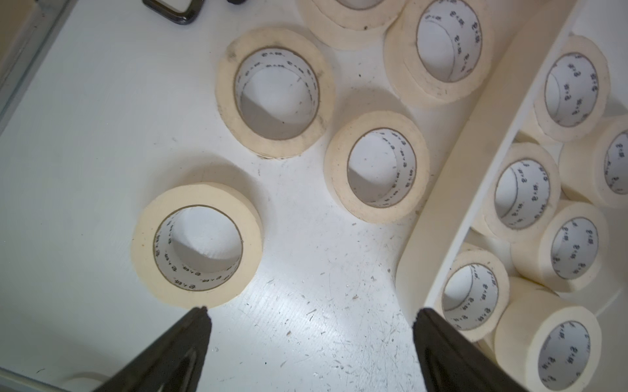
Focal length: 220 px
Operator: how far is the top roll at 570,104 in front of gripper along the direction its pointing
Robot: 24.9 centimeters.
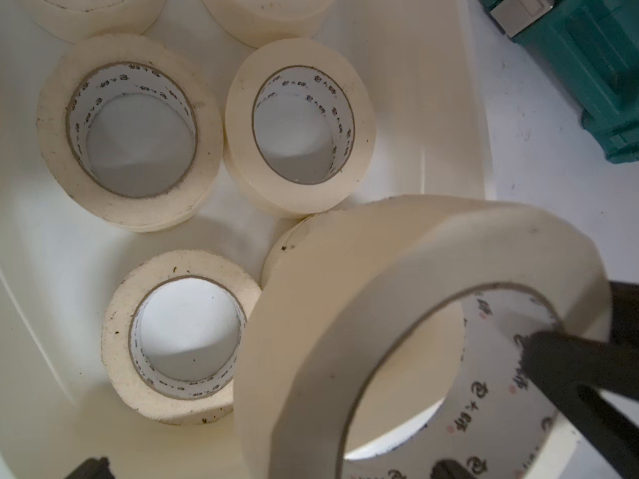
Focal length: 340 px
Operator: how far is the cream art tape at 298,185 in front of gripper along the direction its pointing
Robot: 18.9 centimeters.
